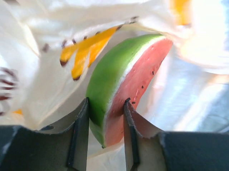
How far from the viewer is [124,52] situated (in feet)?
0.416

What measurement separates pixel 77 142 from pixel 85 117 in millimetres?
22

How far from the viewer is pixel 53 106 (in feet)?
0.665

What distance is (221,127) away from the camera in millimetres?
362

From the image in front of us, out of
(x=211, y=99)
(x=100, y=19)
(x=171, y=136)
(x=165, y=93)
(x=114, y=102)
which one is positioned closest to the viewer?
(x=171, y=136)

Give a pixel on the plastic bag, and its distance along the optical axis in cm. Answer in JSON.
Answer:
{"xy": [43, 82], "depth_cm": 19.7}

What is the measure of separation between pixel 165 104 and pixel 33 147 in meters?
0.277

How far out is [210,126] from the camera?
1.125 ft

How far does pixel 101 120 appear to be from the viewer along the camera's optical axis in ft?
0.398

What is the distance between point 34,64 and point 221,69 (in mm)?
420

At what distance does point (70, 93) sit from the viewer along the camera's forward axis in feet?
0.693

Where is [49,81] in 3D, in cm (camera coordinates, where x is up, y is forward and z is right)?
(0.8, 20.0, -9.3)

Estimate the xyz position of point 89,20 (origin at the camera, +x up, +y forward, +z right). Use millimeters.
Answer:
(105, 221, -39)

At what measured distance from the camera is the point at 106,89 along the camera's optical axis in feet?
0.389

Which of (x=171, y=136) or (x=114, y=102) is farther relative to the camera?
(x=114, y=102)

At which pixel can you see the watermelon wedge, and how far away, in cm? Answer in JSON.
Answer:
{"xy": [122, 78], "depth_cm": 11.5}

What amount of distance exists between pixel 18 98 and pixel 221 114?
447mm

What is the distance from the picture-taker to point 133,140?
6.4 cm

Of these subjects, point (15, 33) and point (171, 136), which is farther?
point (15, 33)
